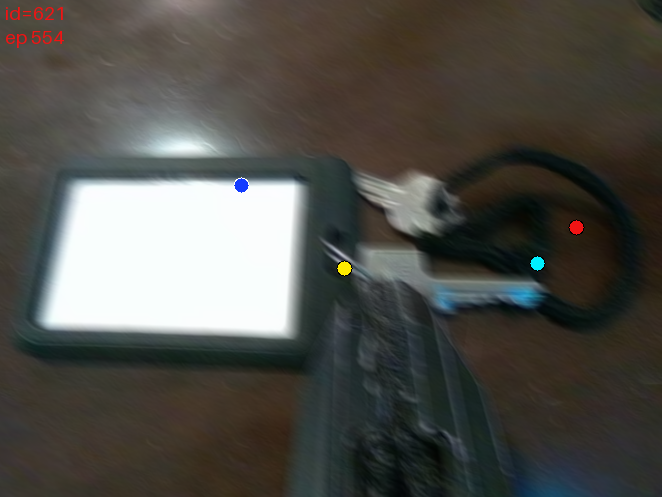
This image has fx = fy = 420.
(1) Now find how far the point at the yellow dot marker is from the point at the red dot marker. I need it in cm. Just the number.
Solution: 7.3
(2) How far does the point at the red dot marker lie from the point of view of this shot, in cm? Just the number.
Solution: 12.7
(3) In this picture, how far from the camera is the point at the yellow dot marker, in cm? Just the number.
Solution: 12.5
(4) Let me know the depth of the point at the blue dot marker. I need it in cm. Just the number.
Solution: 13.2
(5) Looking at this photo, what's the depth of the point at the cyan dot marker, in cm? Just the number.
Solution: 12.2
